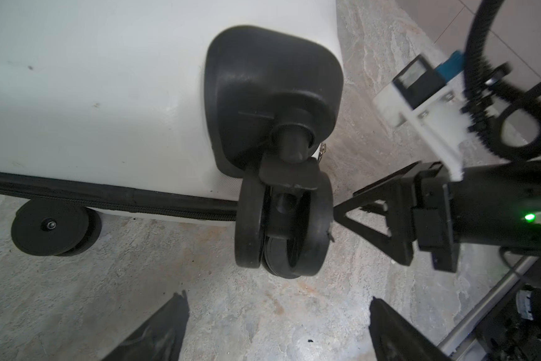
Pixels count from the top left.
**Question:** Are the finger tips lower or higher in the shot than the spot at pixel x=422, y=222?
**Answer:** lower

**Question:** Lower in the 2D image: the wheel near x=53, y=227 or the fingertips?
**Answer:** the fingertips

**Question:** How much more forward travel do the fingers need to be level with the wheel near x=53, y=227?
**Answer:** 11.2 cm

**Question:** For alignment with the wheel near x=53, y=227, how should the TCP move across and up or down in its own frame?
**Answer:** left by 22.3 cm, then down by 4.2 cm

